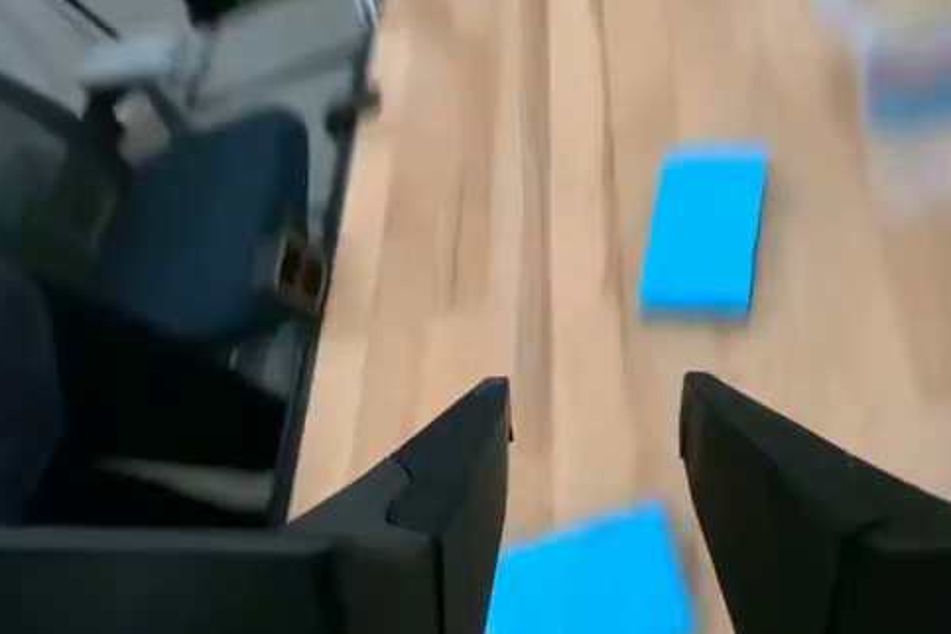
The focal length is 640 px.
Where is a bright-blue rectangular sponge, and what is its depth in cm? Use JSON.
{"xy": [711, 190], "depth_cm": 39.3}
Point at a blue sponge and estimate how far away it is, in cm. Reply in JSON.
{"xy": [589, 583], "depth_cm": 31.0}
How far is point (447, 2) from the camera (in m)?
0.64
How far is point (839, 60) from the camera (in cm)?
42.0
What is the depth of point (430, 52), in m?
0.61
